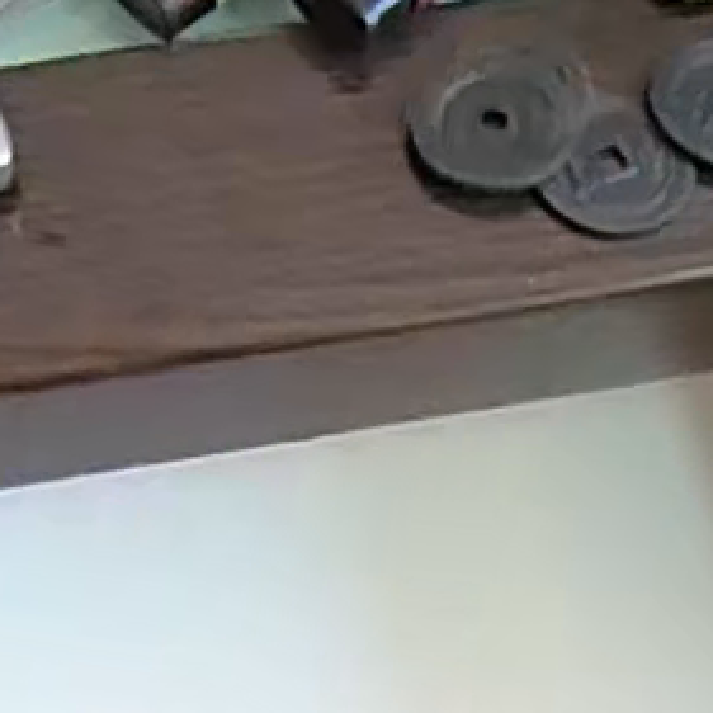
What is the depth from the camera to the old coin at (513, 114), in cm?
24.9
